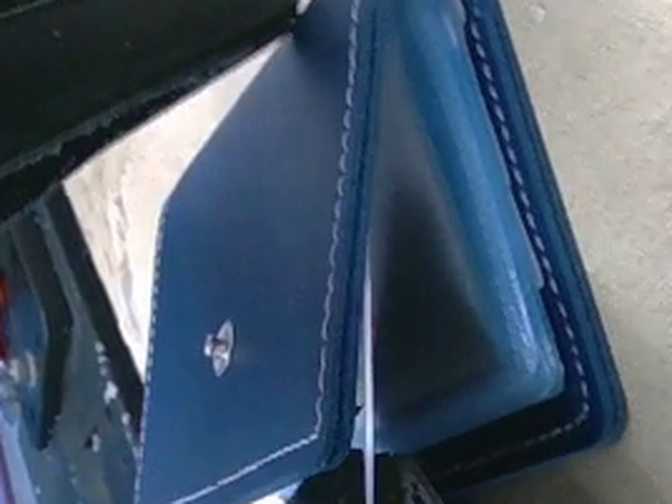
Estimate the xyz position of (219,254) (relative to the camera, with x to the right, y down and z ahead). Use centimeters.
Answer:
(-1.9, 0.1, 17.8)

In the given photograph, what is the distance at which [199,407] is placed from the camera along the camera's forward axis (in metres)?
0.173

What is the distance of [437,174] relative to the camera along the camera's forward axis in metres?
0.140

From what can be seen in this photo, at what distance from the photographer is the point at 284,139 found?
16.1cm

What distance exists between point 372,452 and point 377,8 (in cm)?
5.8

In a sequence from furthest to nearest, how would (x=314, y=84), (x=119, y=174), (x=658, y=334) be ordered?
(x=119, y=174)
(x=314, y=84)
(x=658, y=334)

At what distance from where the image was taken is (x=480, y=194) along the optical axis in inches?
5.36

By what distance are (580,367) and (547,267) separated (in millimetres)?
13

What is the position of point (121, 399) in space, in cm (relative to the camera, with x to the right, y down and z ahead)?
(-6.5, 4.6, 33.7)

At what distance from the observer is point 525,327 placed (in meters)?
0.127

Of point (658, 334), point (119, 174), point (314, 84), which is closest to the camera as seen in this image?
point (658, 334)

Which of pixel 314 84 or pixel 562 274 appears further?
pixel 314 84

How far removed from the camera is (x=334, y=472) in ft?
0.418

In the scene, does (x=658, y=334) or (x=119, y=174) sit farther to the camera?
(x=119, y=174)

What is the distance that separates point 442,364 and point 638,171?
0.033 meters

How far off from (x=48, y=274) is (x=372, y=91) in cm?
26.9

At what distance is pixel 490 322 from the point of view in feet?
0.420

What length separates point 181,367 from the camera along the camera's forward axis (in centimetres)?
18.6

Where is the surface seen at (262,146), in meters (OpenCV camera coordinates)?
(-0.011, -0.016, 0.169)

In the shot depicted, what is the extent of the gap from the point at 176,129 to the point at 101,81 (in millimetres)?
125

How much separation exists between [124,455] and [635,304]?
24.0 cm

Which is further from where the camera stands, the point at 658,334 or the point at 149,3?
the point at 149,3

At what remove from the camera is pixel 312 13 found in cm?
16.2
